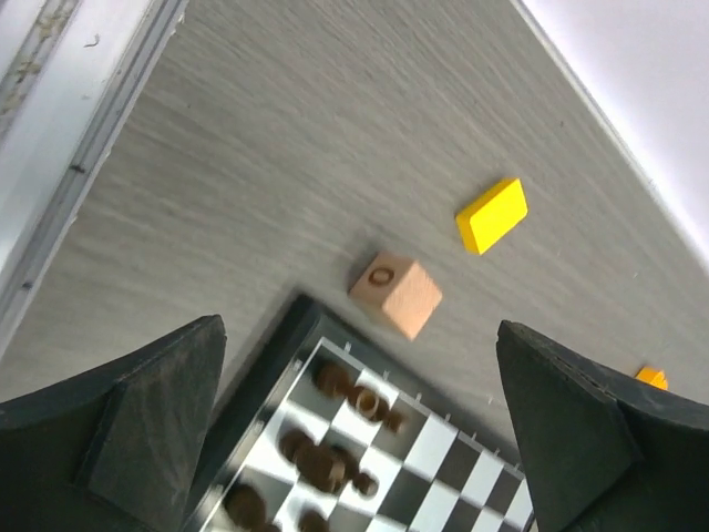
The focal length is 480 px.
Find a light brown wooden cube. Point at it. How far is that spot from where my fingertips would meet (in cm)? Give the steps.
Where the fingertips would meet: pixel (356, 326), depth ≈ 14.9 cm
Light brown wooden cube: pixel (394, 290), depth ≈ 23.3 cm
Ahead = object depth − fingertip depth = 23.3 − 14.9 = 8.4 cm
Right of the fingertips ≈ 1.7 cm
Down from the fingertips ≈ -0.7 cm
Distance = √(ahead² + right² + down²) = √(8.4² + 1.7² + (-0.7)²) = 8.6 cm
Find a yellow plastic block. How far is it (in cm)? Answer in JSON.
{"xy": [495, 213], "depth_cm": 29.5}
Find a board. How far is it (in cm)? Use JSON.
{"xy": [443, 466], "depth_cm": 29.6}
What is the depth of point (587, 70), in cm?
34.4
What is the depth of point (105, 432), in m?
0.08
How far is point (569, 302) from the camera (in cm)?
38.4
